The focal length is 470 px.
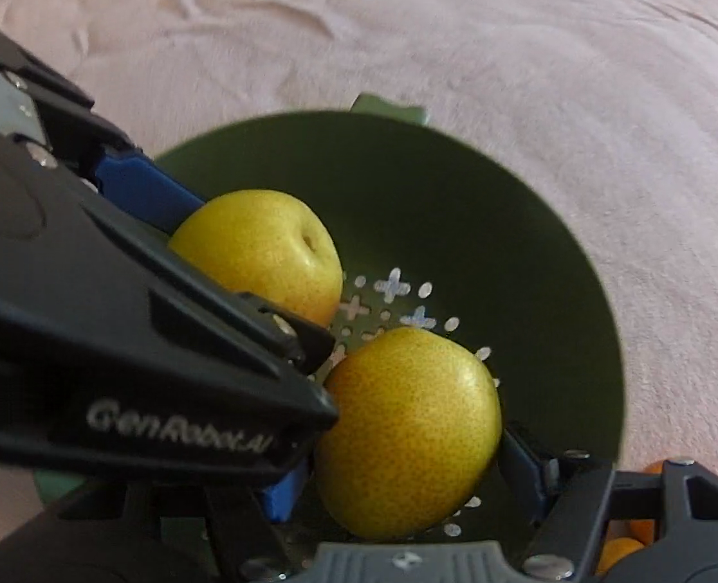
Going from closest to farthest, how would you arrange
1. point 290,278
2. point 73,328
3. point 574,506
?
1. point 73,328
2. point 574,506
3. point 290,278

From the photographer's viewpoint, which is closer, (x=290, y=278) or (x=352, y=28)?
(x=290, y=278)

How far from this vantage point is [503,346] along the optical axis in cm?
20.0

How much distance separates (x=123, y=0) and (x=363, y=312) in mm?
484

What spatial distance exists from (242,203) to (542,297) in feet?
0.378

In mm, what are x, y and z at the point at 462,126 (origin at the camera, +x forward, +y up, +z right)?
(319, 116, 70)

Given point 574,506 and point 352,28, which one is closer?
point 574,506

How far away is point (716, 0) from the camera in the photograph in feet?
2.346

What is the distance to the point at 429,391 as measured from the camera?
0.116 metres

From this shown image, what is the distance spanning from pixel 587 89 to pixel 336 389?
1.256 ft

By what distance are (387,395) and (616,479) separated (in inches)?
2.27

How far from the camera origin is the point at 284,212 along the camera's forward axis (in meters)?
0.153

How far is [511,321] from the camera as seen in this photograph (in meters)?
0.195

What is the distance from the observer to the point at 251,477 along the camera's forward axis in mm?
72

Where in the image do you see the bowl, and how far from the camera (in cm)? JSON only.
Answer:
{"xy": [545, 243], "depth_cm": 17.3}

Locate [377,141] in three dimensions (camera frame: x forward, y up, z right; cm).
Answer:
(19.5, 6.2, 0.7)

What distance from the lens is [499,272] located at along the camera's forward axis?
0.195 m

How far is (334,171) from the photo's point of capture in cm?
20.7
